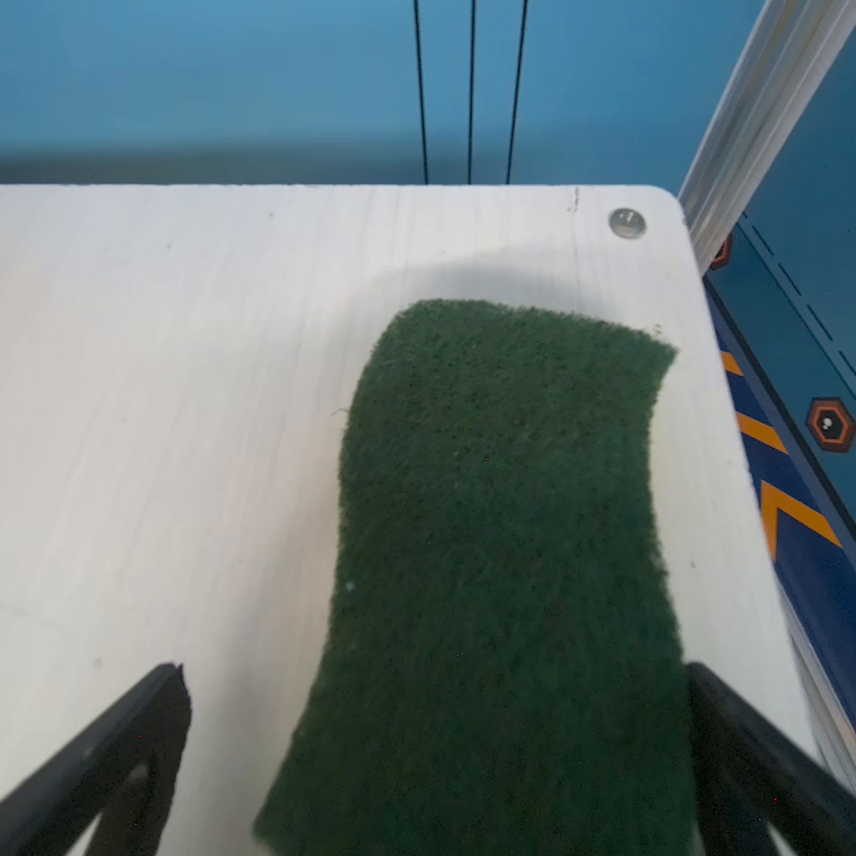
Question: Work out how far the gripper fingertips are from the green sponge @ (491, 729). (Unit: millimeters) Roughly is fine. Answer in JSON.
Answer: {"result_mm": 18}

